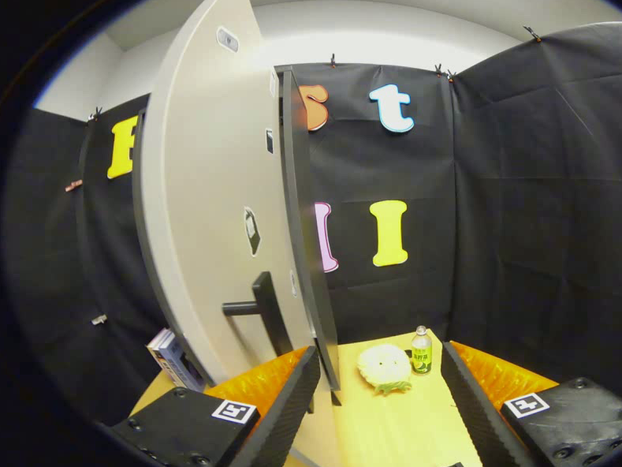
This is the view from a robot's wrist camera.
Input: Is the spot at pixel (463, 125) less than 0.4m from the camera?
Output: no
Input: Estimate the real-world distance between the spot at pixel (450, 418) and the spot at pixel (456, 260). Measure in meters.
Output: approximately 0.867m
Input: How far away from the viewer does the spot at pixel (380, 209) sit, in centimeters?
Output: approximately 108.5cm
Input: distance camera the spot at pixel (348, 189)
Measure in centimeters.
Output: approximately 107.5cm
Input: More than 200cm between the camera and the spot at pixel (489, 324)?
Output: no
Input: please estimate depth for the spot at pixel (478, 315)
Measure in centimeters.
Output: approximately 99.9cm
